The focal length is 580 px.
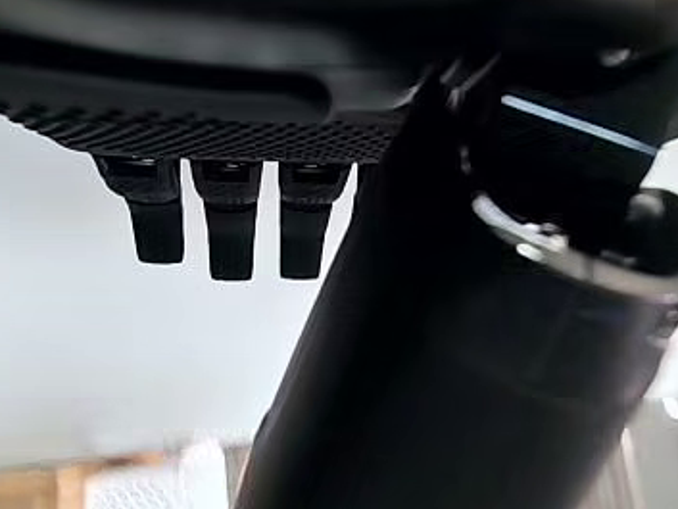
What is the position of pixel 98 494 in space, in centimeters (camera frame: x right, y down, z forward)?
(-31.9, 31.9, 74.0)

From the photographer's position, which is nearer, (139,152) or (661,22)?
(661,22)

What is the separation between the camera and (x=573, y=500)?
0.079 meters

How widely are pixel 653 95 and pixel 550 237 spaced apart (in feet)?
0.059

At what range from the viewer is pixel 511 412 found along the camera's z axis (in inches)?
2.92

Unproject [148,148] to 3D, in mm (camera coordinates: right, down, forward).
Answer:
(-29, -16, 86)

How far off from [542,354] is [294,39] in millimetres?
45

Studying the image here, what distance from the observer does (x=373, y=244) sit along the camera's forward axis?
0.240 feet

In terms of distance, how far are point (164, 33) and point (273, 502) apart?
0.217 ft

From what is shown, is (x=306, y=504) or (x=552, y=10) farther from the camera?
(x=306, y=504)

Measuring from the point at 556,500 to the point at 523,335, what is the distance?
2.5 cm

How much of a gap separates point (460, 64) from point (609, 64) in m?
0.015

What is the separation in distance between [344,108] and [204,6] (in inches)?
0.86

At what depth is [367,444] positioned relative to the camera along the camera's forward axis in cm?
7.9

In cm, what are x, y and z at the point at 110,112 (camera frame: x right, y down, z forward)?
(-2.9, -1.8, 7.1)

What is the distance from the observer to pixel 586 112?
0.063m

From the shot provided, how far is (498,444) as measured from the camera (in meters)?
0.076

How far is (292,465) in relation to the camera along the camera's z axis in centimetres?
8.3

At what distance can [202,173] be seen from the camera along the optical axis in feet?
0.411

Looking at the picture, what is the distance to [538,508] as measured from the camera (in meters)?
0.079

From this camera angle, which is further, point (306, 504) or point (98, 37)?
point (306, 504)
